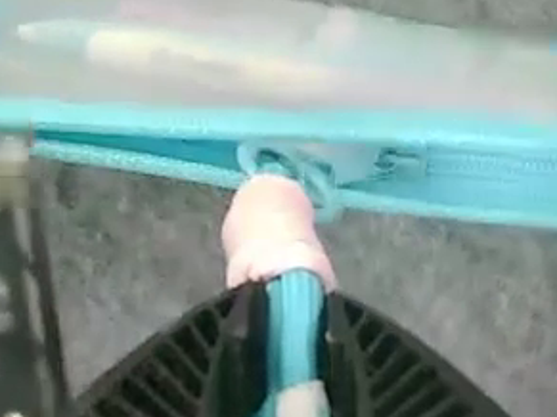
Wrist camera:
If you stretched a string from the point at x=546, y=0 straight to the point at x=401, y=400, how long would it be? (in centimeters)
roughly 23.1 centimeters

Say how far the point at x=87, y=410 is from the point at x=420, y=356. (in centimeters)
Around 4.2 centimeters, point to point.

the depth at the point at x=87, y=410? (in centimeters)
I'd say 10.1 centimeters.

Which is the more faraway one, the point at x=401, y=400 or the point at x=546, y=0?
I'd go with the point at x=546, y=0.

